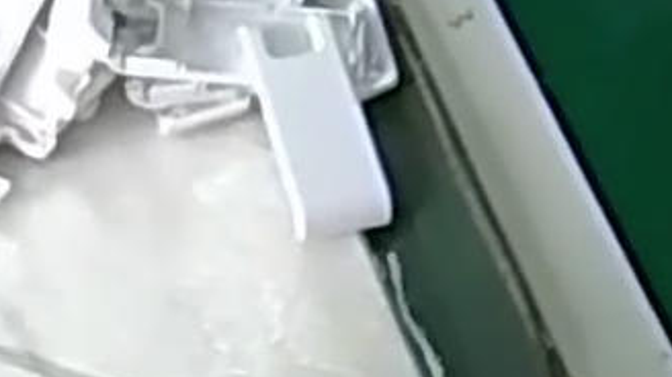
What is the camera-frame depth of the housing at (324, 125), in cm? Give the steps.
Opposite edges: (280, 14), (348, 235)
Actual span across the view ≈ 9.5 cm
Apparent span = √((348 − 280)² + (235 − 14)²) = 231 px
Focal length ≈ 1530 px
Depth = focal length × actual span / apparent span = 1530 × 9.5 / 231 = 62.9 cm
